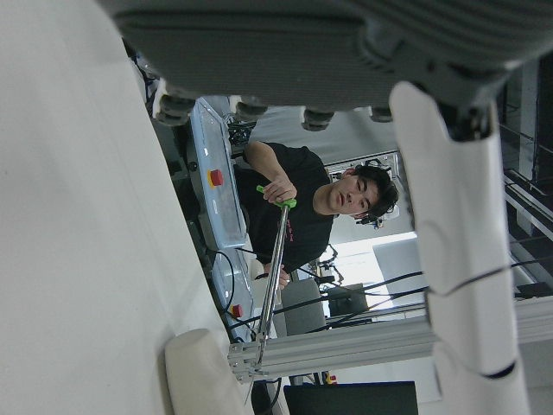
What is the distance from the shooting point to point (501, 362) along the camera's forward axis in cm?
19.4

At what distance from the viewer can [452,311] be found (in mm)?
192

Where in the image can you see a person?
(302,207)

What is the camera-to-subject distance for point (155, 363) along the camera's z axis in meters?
0.440

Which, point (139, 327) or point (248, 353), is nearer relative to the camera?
point (139, 327)

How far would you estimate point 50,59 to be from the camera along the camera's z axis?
35.4 centimetres

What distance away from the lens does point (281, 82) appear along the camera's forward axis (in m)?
0.114

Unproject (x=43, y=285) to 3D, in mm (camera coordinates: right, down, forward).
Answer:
(-174, 60, 297)

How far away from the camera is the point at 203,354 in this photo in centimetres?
44.3

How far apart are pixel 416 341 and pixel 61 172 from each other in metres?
0.558

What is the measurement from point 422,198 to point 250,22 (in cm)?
11.3

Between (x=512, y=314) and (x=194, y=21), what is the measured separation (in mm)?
190

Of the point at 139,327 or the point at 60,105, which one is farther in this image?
the point at 139,327

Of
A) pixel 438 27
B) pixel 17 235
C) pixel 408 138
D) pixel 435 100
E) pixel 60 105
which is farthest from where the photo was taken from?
pixel 60 105

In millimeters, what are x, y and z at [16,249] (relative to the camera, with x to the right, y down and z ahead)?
(-182, 31, 278)

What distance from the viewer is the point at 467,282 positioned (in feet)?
0.592

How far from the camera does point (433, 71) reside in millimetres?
98

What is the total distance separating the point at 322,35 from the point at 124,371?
0.379 metres
